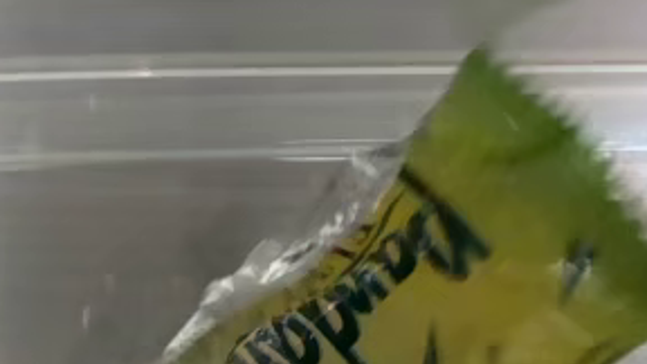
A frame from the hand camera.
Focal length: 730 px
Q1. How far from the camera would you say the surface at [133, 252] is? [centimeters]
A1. 16.1 cm.

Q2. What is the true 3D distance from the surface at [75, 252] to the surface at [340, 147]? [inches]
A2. 2.5 in.

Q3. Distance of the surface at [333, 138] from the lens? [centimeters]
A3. 16.3 cm.

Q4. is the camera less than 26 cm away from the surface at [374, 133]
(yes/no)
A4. Yes.

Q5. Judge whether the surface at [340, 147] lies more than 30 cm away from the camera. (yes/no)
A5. No.

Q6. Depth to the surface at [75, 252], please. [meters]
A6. 0.160 m.

